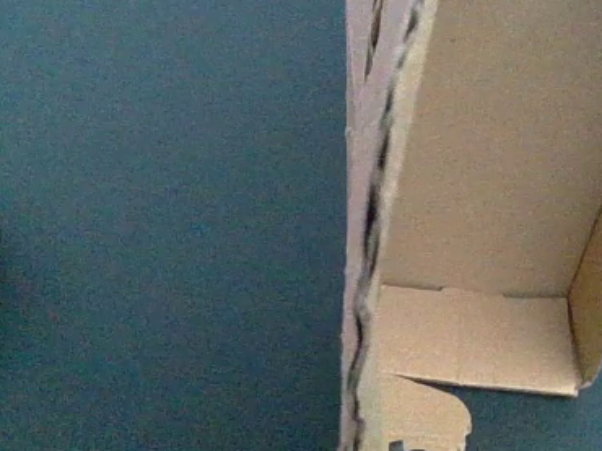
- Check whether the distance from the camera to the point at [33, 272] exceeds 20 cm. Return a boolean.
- true
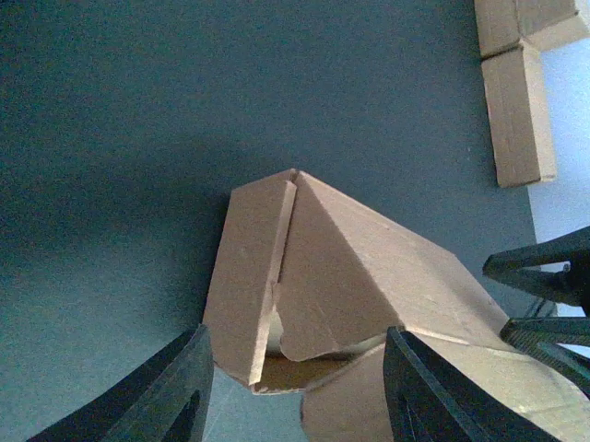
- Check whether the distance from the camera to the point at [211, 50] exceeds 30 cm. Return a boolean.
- false
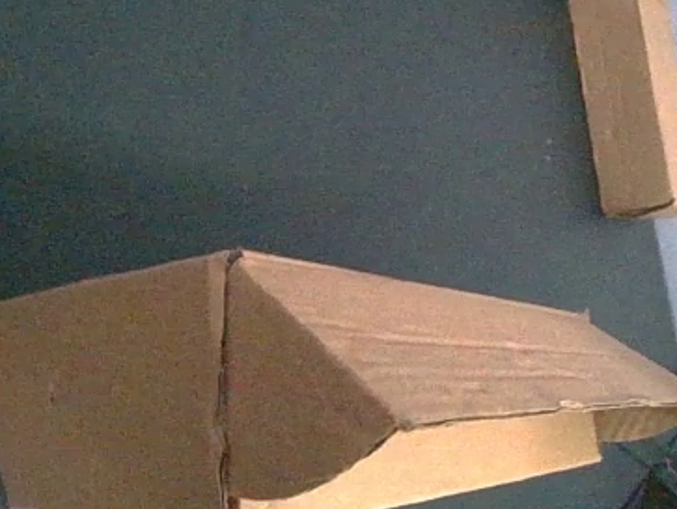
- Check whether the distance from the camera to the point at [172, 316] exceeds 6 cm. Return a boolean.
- true
